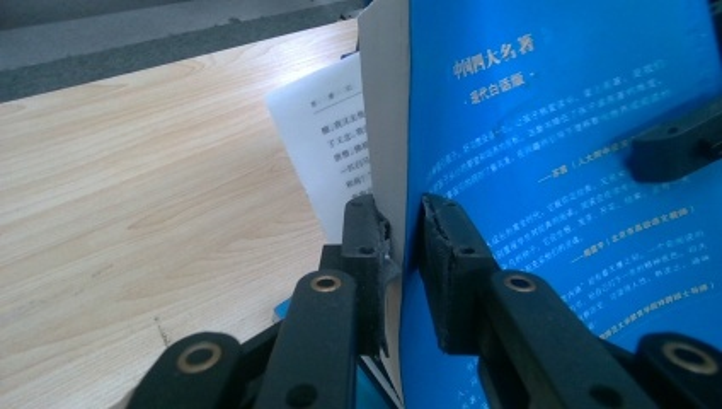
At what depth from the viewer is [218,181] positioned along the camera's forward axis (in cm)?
33.2

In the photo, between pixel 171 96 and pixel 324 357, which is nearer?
pixel 324 357

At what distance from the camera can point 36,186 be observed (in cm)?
29.7

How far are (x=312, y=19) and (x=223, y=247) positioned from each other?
151.9 centimetres

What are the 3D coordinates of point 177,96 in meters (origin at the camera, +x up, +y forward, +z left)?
(0.112, 0.381, 0.189)

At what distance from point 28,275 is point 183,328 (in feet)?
0.38

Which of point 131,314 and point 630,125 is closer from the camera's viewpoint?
point 630,125

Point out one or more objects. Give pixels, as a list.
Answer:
- book (552, 171)
- white printed page (329, 145)

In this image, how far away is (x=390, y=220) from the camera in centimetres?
10.0

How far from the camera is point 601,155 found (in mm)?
151

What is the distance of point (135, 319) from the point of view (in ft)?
0.84

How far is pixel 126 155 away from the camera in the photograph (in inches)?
12.92

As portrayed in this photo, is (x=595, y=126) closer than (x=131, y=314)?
Yes

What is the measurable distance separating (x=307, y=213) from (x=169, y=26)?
1385mm

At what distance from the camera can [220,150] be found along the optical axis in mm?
351

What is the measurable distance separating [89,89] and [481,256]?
43.1cm

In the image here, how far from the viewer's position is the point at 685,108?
0.15m

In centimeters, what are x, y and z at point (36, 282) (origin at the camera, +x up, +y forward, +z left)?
(-5.5, 25.7, 22.7)
